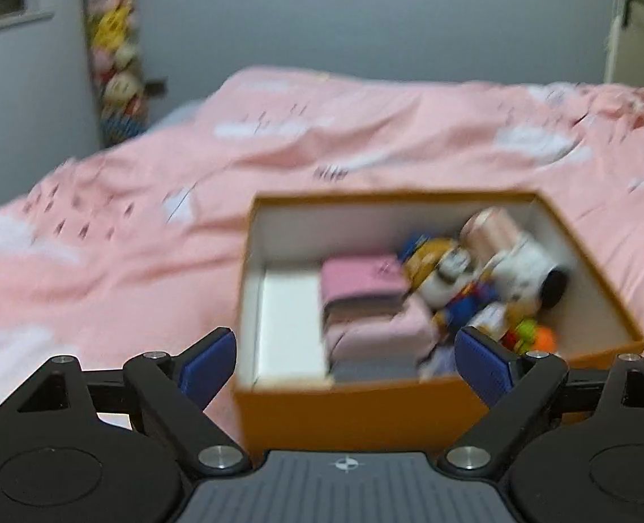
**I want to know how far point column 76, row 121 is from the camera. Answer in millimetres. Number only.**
1645

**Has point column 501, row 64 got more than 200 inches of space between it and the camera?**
no

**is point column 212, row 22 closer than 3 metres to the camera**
yes

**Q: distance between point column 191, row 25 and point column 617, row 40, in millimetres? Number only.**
2039

